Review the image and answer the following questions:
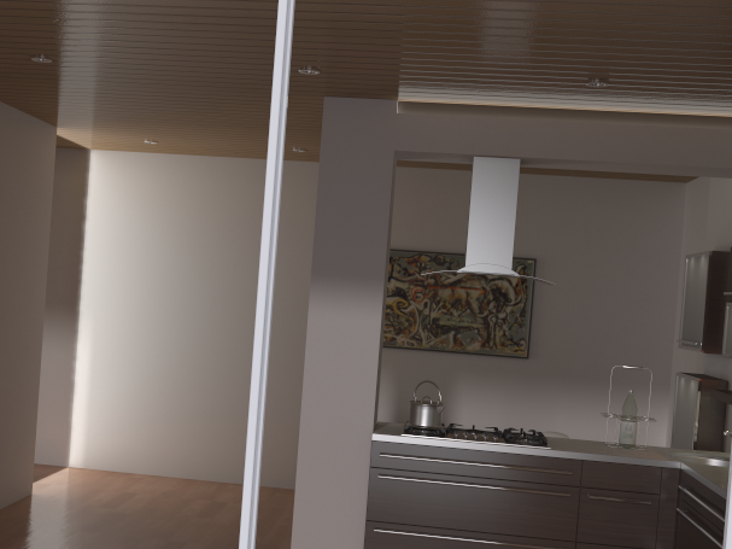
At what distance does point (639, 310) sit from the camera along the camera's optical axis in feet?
28.3

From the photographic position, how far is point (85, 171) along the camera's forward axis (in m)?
8.94

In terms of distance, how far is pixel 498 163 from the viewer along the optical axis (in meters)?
5.86

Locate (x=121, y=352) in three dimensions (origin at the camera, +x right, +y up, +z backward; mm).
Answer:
(-2064, -660, -8881)

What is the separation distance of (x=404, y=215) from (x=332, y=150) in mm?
2961

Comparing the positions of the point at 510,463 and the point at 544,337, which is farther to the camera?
the point at 544,337

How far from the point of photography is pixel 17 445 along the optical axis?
7.32 meters

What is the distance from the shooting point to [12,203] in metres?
6.99

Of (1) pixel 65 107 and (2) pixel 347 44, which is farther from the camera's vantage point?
(1) pixel 65 107

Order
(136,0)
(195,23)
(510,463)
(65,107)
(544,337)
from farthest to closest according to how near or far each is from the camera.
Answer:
(544,337) > (65,107) > (510,463) > (195,23) > (136,0)

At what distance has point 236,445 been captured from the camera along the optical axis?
880 centimetres

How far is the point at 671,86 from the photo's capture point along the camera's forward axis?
507cm

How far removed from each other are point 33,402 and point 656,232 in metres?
4.96

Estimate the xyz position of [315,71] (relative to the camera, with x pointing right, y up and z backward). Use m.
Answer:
(-0.25, 0.98, -5.20)

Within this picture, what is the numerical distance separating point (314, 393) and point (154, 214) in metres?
3.61

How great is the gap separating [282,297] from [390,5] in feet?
16.5

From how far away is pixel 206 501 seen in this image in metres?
7.96

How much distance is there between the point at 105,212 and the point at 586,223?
3947 mm

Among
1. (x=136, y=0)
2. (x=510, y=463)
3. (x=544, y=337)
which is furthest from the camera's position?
(x=544, y=337)

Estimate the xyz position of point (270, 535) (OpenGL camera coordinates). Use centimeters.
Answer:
(-63, -174, -705)

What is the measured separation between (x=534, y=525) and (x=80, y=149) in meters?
5.24

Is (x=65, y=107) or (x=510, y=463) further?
(x=65, y=107)

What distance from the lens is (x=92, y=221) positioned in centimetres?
892
